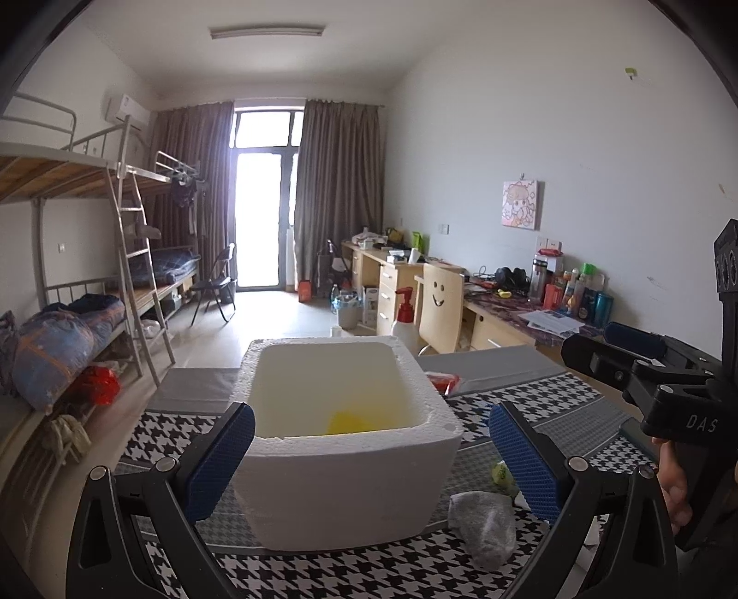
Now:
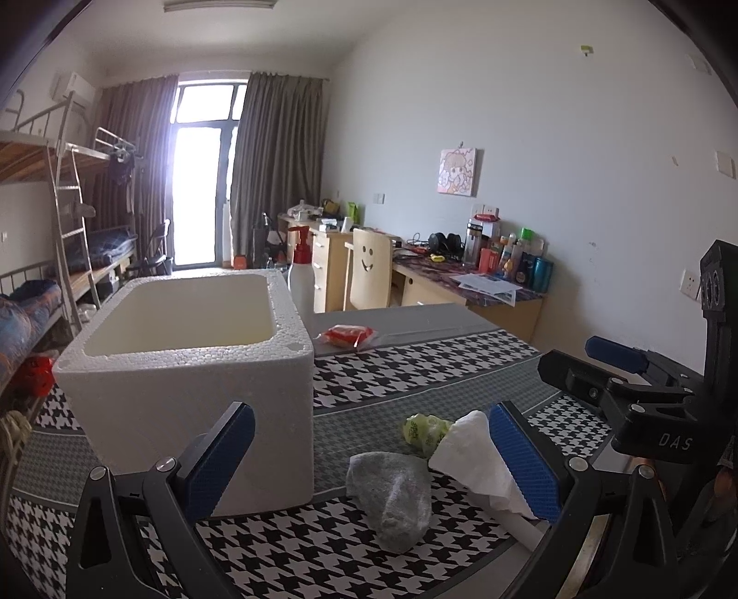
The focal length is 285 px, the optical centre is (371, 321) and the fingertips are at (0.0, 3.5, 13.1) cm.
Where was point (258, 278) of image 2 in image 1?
[383, 348]
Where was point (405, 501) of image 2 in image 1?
[497, 531]
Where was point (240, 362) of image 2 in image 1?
[414, 444]
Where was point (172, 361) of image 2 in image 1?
[355, 446]
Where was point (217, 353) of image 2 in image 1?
[393, 436]
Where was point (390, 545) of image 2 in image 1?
[484, 566]
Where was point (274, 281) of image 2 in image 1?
[400, 352]
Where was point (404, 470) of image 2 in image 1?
[496, 506]
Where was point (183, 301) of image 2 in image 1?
[313, 365]
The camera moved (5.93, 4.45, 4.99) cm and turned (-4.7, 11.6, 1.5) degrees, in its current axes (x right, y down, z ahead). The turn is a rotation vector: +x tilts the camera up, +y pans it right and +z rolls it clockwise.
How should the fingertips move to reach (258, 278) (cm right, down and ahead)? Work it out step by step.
Same point in image 1: (383, 348)
Lens distortion: too large to triangulate
Depth by eye ≈ 26.5 cm
Right of the camera ≈ -11.2 cm
Down from the camera ≈ -4.2 cm
From the fingertips = (right, down, depth) - fingertips = (-11.2, -4.2, 26.5) - (0.0, 3.5, 13.1) = (-11.2, -7.7, 13.4) cm
If I closed now, would that point be between the fingertips? no
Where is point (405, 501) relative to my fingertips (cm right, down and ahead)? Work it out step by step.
Same point in image 1: (497, 531)
Lens distortion: too large to triangulate
Depth by eye ≈ 19.9 cm
Right of the camera ≈ 2.8 cm
Down from the camera ≈ 14.8 cm
From the fingertips = (right, down, depth) - fingertips = (2.8, 14.8, 19.9) - (0.0, 3.5, 13.1) = (2.8, 11.3, 6.8) cm
If I closed now, would that point be between the fingertips? no
